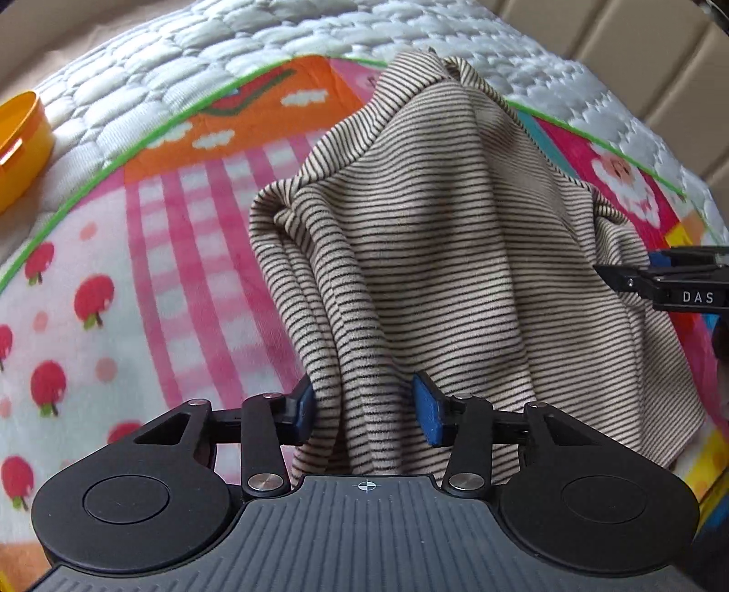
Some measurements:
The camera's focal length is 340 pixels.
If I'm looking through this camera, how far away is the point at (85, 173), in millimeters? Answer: roughly 185 millimeters
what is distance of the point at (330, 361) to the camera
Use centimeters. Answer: roughly 13.1 centimeters
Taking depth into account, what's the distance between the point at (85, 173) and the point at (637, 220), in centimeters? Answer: roughly 51.8 centimeters
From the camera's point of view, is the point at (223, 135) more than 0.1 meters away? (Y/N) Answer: Y
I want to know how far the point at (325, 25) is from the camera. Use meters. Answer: roughly 0.326 meters
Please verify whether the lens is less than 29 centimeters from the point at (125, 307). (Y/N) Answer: Y
